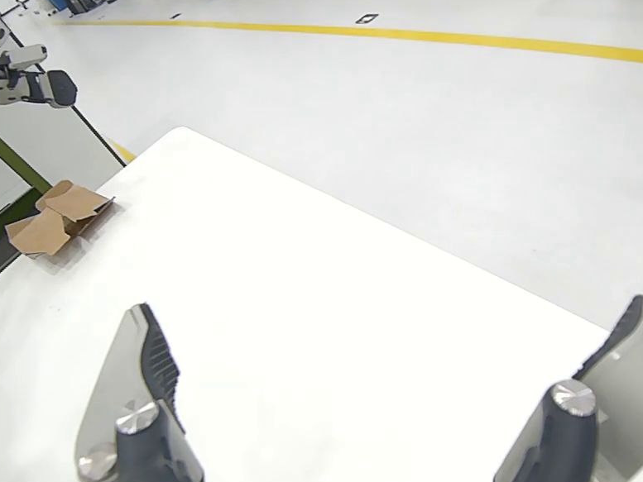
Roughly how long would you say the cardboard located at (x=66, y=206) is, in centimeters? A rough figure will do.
About 13 cm.
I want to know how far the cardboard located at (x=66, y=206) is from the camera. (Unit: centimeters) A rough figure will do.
About 60 cm from the camera.
